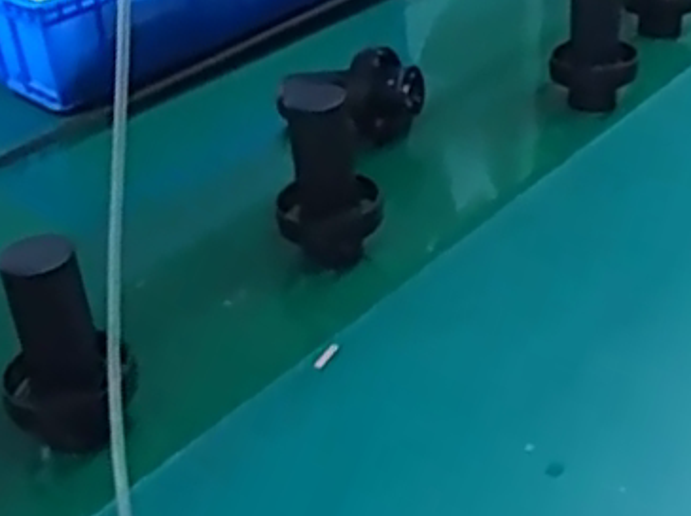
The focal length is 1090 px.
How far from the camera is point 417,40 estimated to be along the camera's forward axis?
170.6cm

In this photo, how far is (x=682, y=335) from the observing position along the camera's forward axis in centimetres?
96.1

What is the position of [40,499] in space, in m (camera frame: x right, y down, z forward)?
(-0.250, 0.198, 0.898)

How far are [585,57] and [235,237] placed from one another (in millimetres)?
462

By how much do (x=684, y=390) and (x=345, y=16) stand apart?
0.864m

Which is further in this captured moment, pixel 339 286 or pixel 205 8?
pixel 205 8

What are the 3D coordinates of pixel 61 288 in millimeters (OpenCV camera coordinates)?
(-201, 21, 771)

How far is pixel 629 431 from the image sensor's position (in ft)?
2.852

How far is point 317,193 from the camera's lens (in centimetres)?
101.7

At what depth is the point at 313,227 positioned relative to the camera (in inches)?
40.83

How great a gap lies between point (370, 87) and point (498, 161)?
940mm

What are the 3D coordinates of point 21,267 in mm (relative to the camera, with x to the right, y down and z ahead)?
(-223, 6, 750)

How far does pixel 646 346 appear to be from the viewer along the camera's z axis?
3.128ft

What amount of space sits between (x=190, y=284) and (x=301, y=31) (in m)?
0.615

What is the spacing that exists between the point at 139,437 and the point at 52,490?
0.086 metres

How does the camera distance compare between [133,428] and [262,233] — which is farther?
[262,233]

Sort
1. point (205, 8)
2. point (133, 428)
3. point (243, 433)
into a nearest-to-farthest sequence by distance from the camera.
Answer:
1. point (243, 433)
2. point (133, 428)
3. point (205, 8)

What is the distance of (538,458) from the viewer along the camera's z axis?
2.695ft

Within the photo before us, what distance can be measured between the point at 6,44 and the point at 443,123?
2.814ft

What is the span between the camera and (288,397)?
0.858 metres

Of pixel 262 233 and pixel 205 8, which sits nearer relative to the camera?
pixel 262 233

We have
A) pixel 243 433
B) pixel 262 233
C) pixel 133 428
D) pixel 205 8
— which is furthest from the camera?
pixel 205 8

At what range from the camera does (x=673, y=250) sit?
41.55 inches
